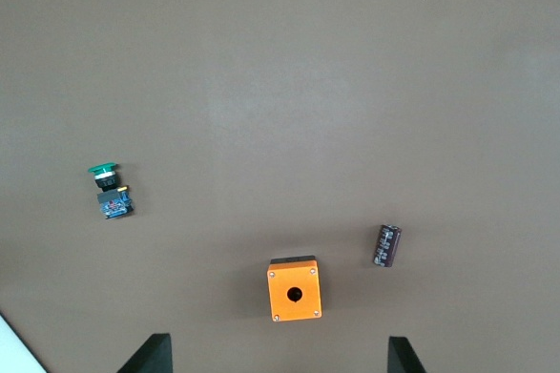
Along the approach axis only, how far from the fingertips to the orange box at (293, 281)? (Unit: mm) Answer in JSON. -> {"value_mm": 359}
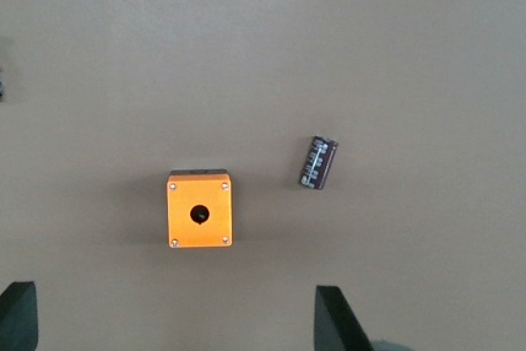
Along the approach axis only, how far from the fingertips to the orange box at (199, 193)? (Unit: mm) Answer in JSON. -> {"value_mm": 370}
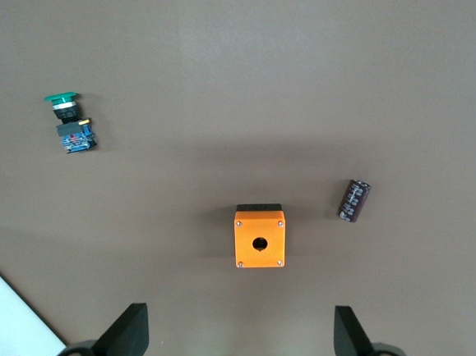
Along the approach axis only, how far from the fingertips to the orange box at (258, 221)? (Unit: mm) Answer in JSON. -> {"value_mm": 287}
